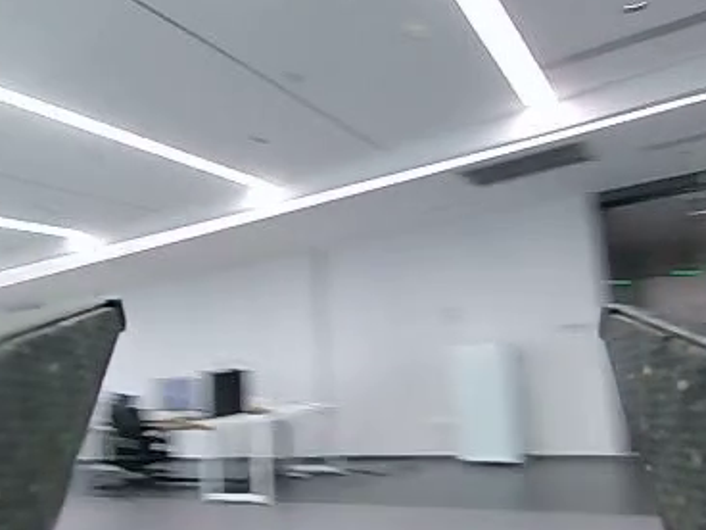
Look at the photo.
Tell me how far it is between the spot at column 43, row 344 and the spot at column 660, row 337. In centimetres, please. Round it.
8 cm
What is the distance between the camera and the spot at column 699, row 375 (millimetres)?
67 mm
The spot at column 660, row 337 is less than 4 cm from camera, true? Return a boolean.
False
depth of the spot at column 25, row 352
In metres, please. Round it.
0.07 m
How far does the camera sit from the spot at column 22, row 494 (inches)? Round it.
3 in
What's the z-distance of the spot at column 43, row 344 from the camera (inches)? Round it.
3 in
